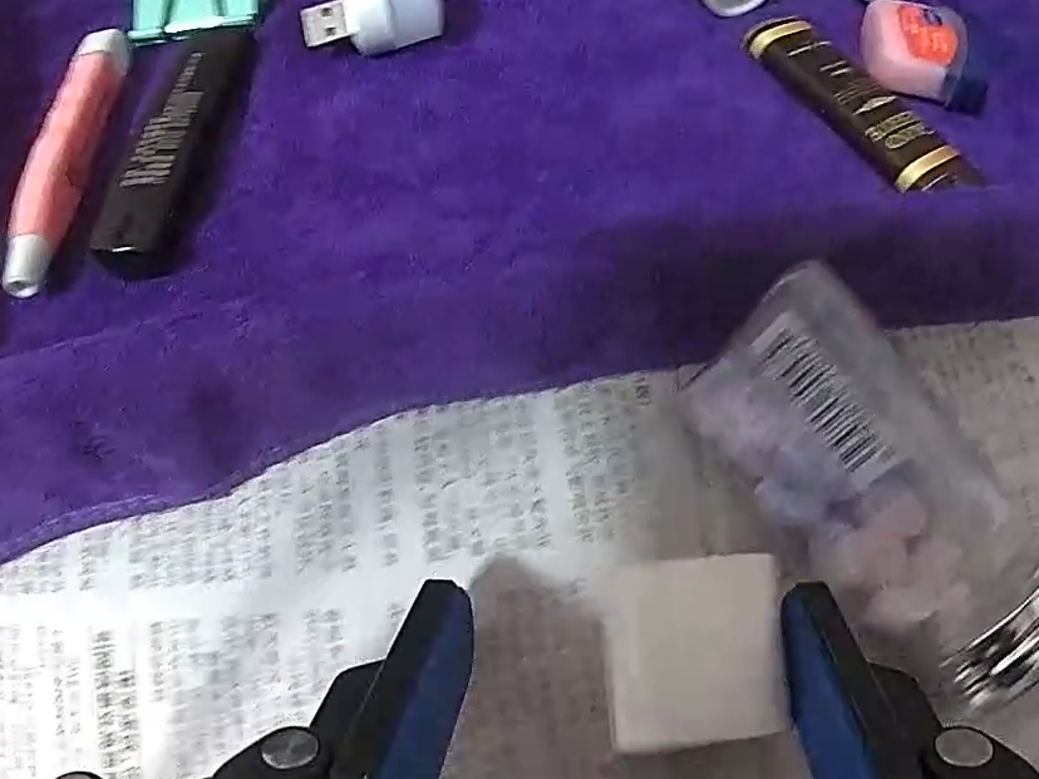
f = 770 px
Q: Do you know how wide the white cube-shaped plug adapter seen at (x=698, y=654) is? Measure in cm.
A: 2.6 centimetres
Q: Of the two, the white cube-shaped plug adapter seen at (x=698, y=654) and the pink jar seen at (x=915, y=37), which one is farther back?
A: the pink jar
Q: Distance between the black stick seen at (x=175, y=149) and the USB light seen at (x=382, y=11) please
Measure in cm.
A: 6.1 centimetres
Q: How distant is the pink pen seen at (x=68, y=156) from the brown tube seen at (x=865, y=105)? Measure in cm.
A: 20.2 centimetres
